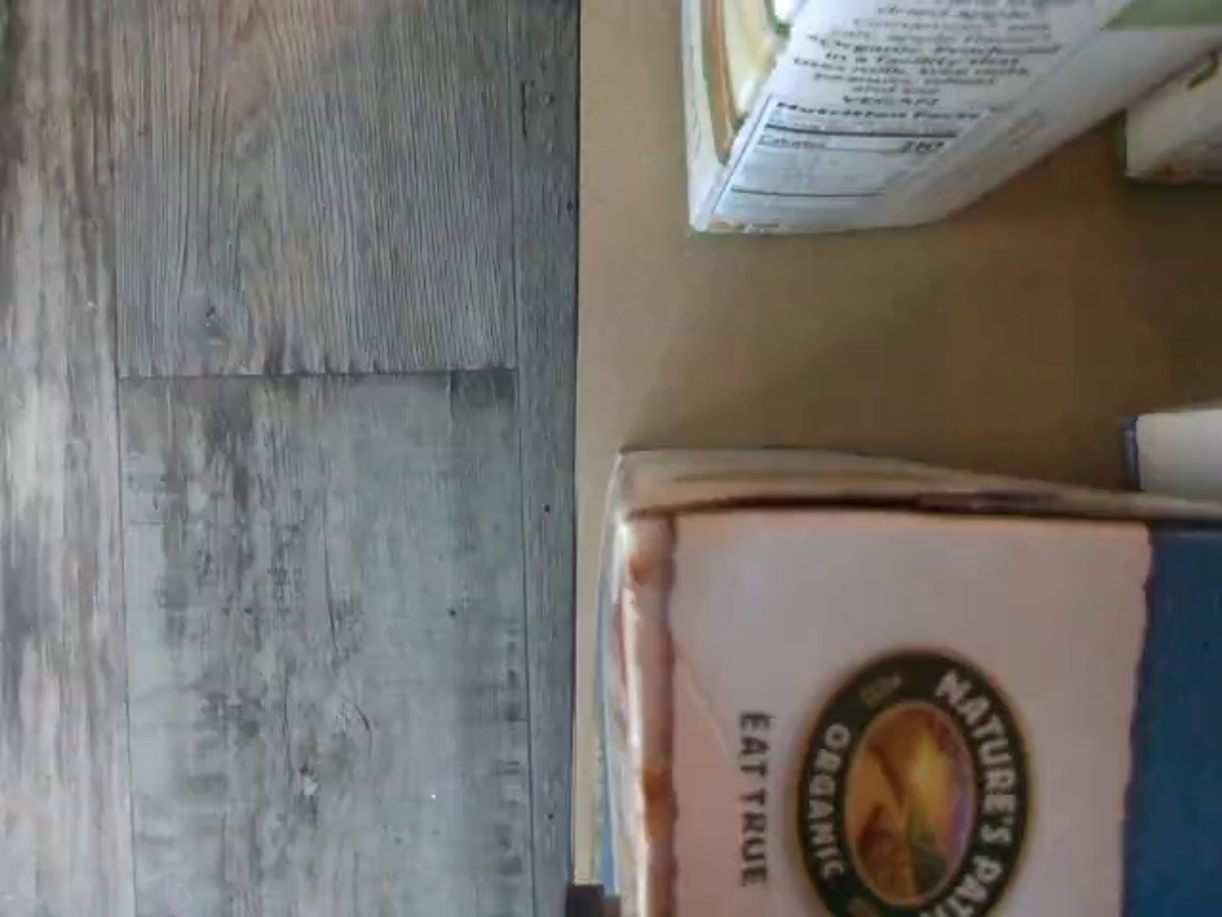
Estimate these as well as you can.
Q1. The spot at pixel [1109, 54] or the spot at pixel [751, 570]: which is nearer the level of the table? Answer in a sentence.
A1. Of the spot at pixel [1109, 54] and the spot at pixel [751, 570], the spot at pixel [1109, 54] is lower.

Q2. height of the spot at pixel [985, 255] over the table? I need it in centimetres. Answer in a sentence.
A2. The spot at pixel [985, 255] is 0.0 cm above the table.

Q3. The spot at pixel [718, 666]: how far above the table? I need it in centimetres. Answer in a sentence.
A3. The spot at pixel [718, 666] is 19.6 cm above the table.

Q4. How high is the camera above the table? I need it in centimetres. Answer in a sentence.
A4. The camera is 30.0 cm above the table.

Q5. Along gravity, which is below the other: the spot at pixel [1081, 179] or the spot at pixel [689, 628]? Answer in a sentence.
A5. Of the spot at pixel [1081, 179] and the spot at pixel [689, 628], the spot at pixel [1081, 179] is lower.

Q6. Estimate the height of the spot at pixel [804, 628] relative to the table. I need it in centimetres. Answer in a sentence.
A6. Relative to the table, the height of the spot at pixel [804, 628] is 19.6 cm.

